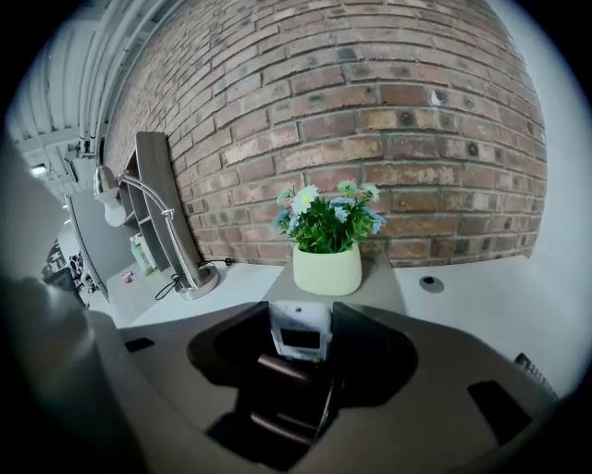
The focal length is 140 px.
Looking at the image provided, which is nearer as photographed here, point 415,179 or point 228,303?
point 415,179

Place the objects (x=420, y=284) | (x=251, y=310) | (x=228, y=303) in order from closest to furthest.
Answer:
(x=251, y=310)
(x=420, y=284)
(x=228, y=303)

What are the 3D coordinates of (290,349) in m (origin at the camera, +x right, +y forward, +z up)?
(-0.007, 0.100, -0.097)

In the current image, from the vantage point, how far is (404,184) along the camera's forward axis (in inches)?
9.73

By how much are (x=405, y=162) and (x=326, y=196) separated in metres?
0.188

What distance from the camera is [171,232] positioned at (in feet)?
1.030

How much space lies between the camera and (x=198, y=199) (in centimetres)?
44.5

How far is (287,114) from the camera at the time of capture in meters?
0.259

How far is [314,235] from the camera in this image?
19.6 cm

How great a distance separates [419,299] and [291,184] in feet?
1.241

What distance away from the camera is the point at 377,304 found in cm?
18.8

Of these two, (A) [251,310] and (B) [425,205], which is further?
(B) [425,205]

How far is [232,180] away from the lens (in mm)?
369

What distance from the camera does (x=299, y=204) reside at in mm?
153

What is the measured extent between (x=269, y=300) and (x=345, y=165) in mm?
310

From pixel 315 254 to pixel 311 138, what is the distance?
0.816 ft

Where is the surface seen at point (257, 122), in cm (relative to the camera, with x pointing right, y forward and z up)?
(-10.2, 28.4, 28.2)
